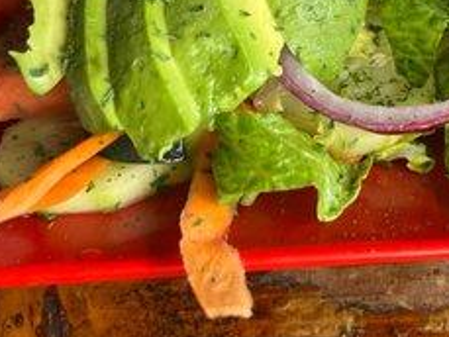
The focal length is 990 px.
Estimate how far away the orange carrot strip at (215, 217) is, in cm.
22.1
